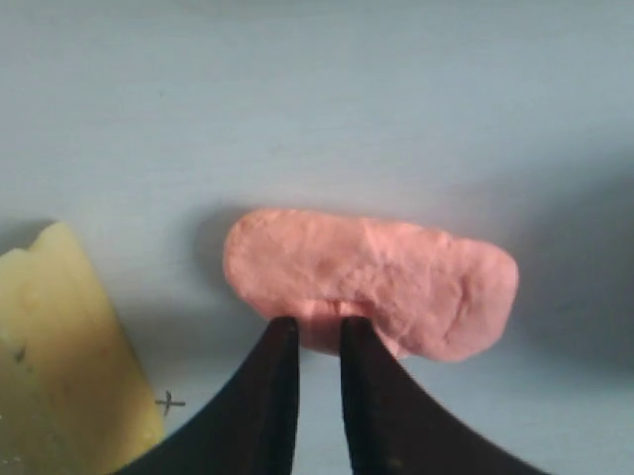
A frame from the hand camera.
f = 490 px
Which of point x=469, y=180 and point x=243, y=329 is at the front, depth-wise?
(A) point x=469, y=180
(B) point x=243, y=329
A
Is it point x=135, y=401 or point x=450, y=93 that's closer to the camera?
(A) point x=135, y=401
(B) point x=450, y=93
B
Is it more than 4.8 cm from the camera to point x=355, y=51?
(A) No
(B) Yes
B
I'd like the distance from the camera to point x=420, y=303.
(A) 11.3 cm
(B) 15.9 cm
A
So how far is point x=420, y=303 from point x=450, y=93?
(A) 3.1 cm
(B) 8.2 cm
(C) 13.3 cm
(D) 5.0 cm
D
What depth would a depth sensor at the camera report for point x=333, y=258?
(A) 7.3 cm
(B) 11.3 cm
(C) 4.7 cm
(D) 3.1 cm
B
